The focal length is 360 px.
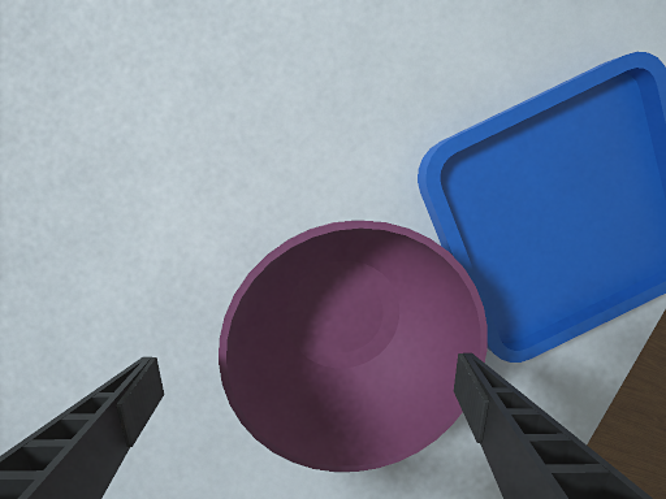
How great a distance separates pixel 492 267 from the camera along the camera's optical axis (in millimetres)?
193

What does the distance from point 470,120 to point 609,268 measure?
0.116 meters

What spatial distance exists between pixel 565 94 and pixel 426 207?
82mm

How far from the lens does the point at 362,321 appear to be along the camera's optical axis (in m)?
0.191

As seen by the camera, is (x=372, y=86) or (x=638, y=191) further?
(x=638, y=191)

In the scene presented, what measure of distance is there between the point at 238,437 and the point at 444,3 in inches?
9.68

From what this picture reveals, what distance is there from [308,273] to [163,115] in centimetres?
10.0

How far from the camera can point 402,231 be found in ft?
0.453

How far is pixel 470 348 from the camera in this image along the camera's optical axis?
0.522 ft

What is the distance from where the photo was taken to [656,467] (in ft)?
4.861

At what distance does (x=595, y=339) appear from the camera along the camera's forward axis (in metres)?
0.213

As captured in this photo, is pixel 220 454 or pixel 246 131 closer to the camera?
pixel 246 131

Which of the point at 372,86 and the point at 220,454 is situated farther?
the point at 220,454

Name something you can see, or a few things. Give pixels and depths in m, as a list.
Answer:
- tray (558, 205): 0.191 m
- bowl (350, 345): 0.193 m

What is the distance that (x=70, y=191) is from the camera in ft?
0.547

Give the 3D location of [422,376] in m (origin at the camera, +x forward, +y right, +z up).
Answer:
(0.180, 0.044, -0.063)

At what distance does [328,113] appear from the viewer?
0.172 m

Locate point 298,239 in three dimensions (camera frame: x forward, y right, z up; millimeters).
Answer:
(135, -13, 4)
